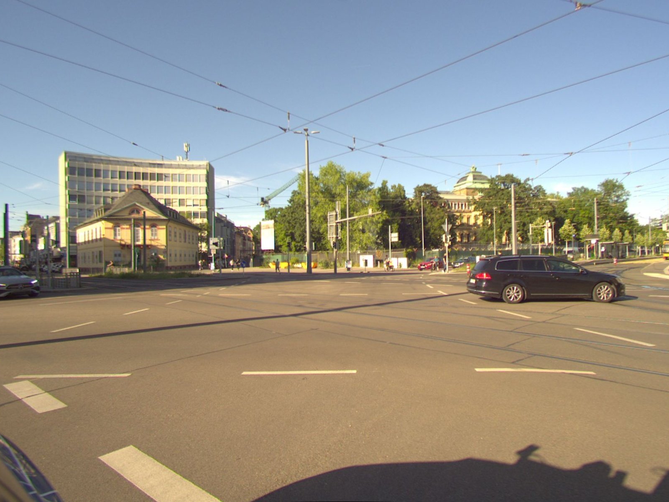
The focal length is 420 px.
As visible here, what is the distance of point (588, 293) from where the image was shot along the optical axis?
485 inches

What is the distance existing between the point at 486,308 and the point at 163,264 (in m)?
71.0

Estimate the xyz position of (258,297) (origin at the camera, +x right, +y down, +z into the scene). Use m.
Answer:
(-3.25, 1.91, 17.94)

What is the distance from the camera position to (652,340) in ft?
22.2

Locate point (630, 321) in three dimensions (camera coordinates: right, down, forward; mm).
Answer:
(6295, 1452, 8711)

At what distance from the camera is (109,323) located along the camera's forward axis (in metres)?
10.8

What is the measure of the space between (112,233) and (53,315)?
213 ft

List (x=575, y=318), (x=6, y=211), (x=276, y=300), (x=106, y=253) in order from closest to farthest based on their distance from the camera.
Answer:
1. (x=575, y=318)
2. (x=276, y=300)
3. (x=6, y=211)
4. (x=106, y=253)

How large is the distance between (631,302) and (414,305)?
20.8ft

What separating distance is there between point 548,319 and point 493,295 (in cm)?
300

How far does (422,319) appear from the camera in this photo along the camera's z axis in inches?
394

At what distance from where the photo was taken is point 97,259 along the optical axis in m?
74.4

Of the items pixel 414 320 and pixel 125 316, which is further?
pixel 125 316

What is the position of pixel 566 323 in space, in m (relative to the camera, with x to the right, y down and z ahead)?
(4.96, 1.51, 8.79)

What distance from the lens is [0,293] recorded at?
19279 mm

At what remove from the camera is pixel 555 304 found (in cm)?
1208

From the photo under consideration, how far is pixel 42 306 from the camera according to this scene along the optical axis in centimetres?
1635

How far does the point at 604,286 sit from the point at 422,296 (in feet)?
19.3

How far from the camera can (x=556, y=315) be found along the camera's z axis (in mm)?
10043

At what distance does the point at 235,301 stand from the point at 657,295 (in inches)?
589

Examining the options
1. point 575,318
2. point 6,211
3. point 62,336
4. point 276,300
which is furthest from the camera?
point 6,211

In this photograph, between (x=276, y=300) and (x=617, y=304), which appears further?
(x=276, y=300)
